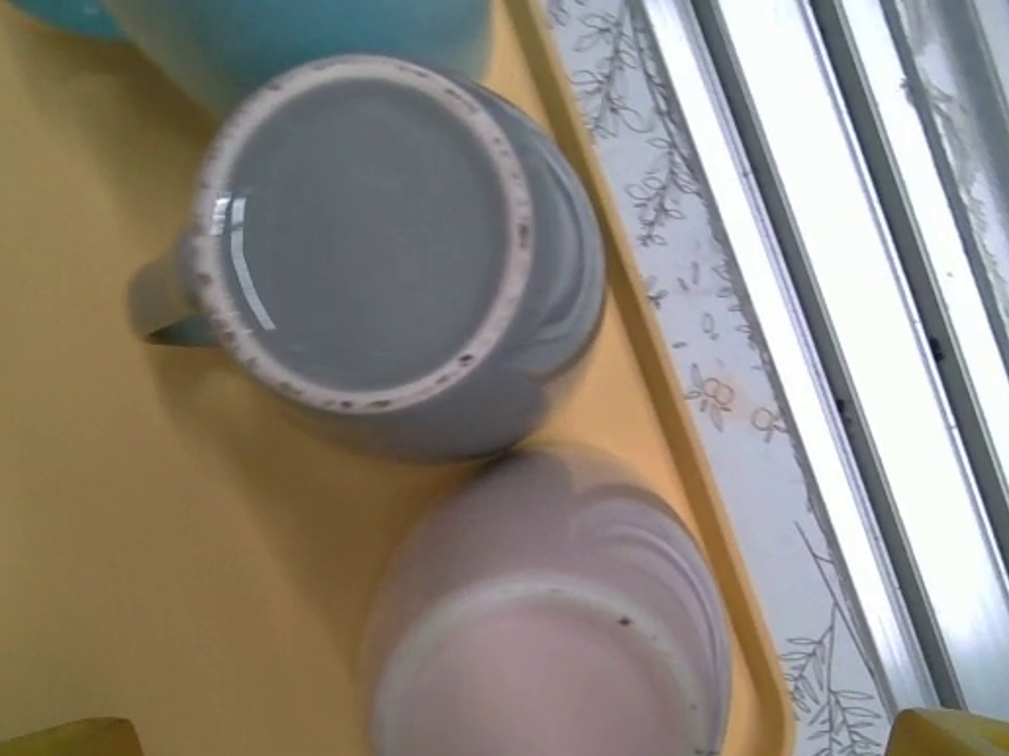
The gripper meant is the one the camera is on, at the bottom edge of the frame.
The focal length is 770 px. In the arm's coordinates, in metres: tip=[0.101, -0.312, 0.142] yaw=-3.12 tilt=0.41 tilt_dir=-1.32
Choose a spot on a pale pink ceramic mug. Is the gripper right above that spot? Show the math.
Pale pink ceramic mug: pixel (541, 725)
Spot straight below the gripper: (526, 689)
Offset right in the picture: about 0.002 m
Offset up in the picture: about -0.005 m
Picture right, in the arm's axes = (cos(yaw), sin(yaw)) = (cos(-3.12), sin(-3.12)) = (-1.000, -0.022)
Picture up, in the arm's axes = (-sin(yaw), cos(yaw)) = (0.022, -1.000)
Move = offset right * picture right + offset up * picture up = 0.002 * (-1.000, -0.022) + (-0.005) * (0.022, -1.000) = (-0.002, 0.005) m
Target = tip + move = (0.101, -0.312) + (-0.002, 0.005) = (0.099, -0.307) m
Length of the move = sqrt((-0.002)^2 + 0.005^2) = 0.005 m
Lined up (within 0.02 m)? 0.005 < 0.02, so yes
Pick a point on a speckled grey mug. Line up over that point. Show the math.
Speckled grey mug: pixel (375, 236)
Spot straight below the gripper: (526, 689)
Offset right in the picture: about -0.022 m
Offset up in the picture: about 0.069 m
Picture right, in the arm's axes = (cos(yaw), sin(yaw)) = (cos(-3.12), sin(-3.12)) = (-1.000, -0.022)
Picture up, in the arm's axes = (-sin(yaw), cos(yaw)) = (0.022, -1.000)
Move = offset right * picture right + offset up * picture up = -0.022 * (-1.000, -0.022) + 0.069 * (0.022, -1.000) = (0.024, -0.069) m
Target = tip + move = (0.101, -0.312) + (0.024, -0.069) = (0.125, -0.381) m
Length of the move = sqrt(0.024^2 + (-0.069)^2) = 0.073 m
Lined up to begin with (within 0.02 m)? 0.073 >= 0.02, so no
